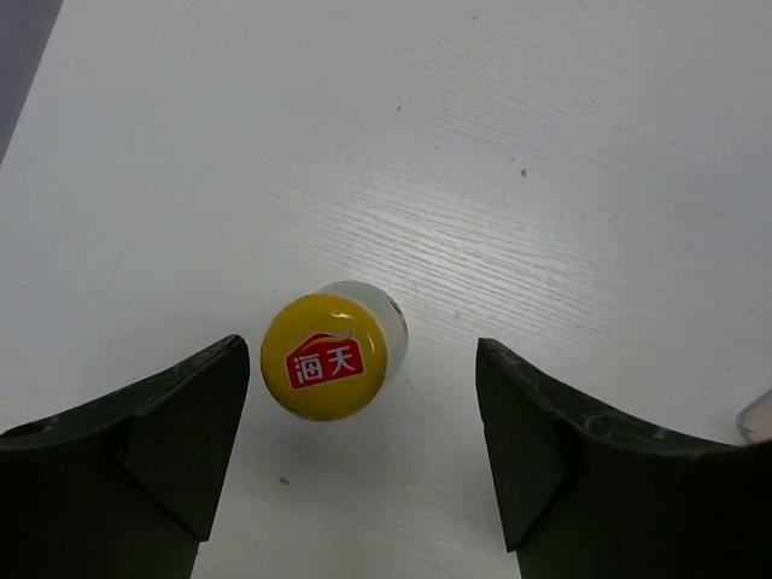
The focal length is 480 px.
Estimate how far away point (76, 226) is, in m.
0.314
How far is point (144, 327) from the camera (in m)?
0.310
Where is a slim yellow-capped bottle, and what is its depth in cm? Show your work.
Pixel: (335, 343)
Edges: (290, 305), (377, 392)
Apparent span = sqrt((377 - 290)**2 + (392 - 305)**2) = 123 px
Real span ~ 3.1 cm
Depth = focal length * real span / apparent span = 480 * 3.1 / 123 = 12.1 cm
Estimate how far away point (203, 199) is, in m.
0.313
